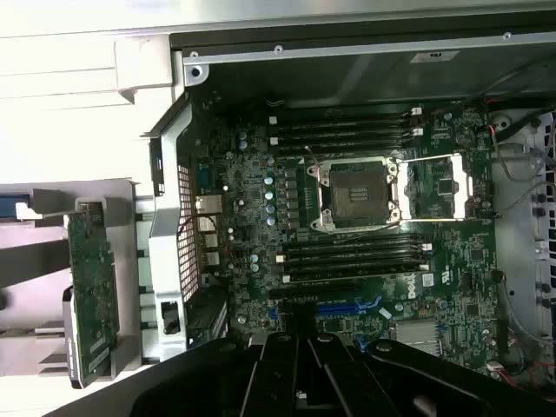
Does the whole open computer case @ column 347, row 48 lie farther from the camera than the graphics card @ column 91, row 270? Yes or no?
no

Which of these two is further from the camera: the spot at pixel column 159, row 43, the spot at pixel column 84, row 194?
the spot at pixel column 84, row 194

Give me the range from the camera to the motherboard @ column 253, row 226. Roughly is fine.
approx. 352 millimetres

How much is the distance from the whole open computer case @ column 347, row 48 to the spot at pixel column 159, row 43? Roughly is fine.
approx. 111 millimetres

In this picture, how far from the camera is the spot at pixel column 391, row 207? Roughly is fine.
approx. 350 millimetres

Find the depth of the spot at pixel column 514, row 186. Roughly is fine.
approx. 364 millimetres

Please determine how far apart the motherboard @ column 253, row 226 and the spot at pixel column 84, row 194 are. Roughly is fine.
approx. 185 millimetres

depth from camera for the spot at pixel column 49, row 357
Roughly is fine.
approx. 361 millimetres

